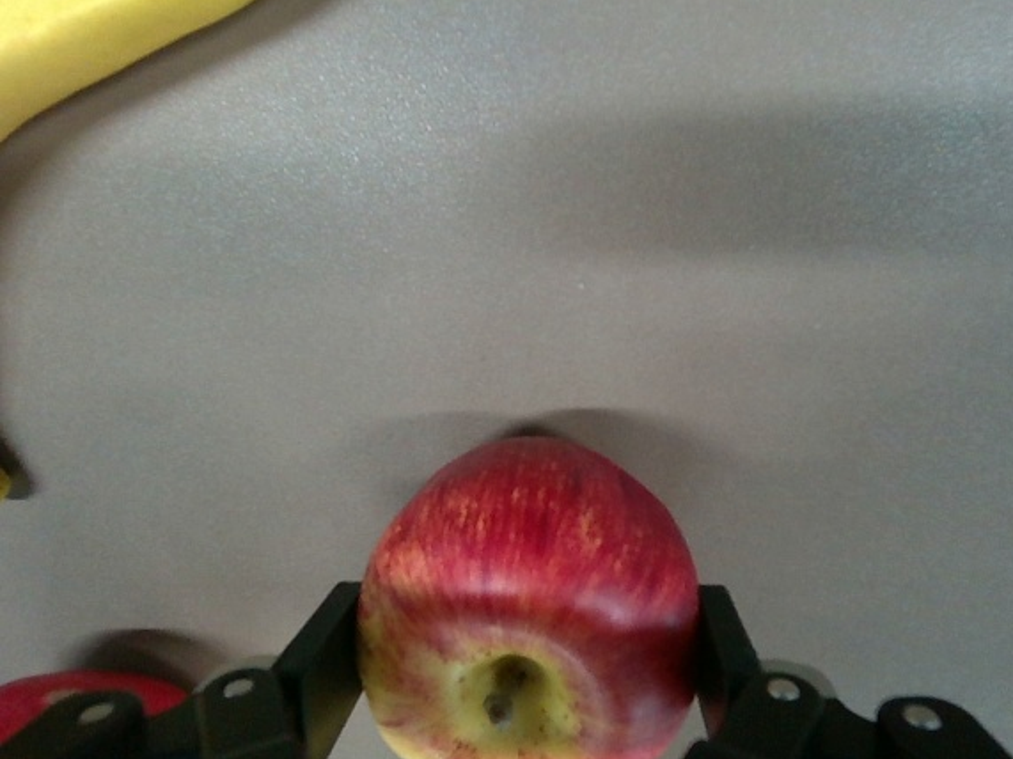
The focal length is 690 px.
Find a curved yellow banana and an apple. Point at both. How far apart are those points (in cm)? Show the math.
Curved yellow banana: at (89, 7), depth ≈ 12.8 cm
Apple: at (529, 596), depth ≈ 12.3 cm
Difference in the image plane ≈ 13.7 cm
Depth difference = 12.8 - 12.3 = 0.5 cm
Distance = √(difference in the image plane² + depth difference²) = √(13.7² + 0.5²) = 13.7 cm
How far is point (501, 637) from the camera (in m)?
0.124
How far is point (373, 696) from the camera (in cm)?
13.3
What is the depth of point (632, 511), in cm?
13.9
